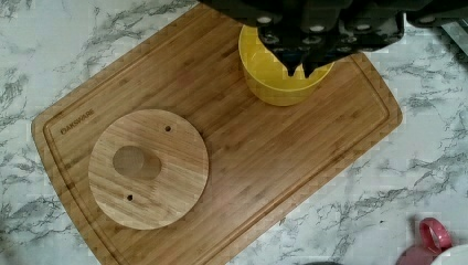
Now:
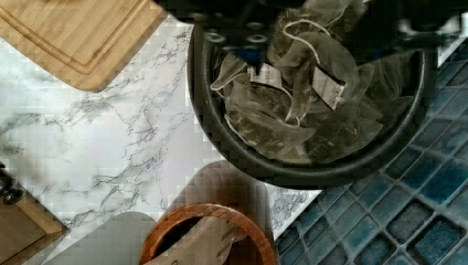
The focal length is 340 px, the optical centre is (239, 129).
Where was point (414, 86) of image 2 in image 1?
out of view
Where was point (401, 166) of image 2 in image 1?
out of view
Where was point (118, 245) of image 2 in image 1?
out of view
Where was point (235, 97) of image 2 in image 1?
out of view
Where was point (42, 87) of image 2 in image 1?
out of view
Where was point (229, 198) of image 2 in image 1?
out of view
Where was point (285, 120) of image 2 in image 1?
out of view
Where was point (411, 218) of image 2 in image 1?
out of view
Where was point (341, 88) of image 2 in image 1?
out of view
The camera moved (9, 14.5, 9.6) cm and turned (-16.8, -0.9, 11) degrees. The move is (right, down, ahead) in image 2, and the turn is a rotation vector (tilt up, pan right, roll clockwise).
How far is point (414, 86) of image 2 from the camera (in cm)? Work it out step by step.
Same point in image 1: out of view, so can't triangulate
Estimated depth ≈ 20.5 cm
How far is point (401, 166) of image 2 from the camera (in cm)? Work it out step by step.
Same point in image 1: out of view, so can't triangulate
Estimated depth ≈ 28.5 cm
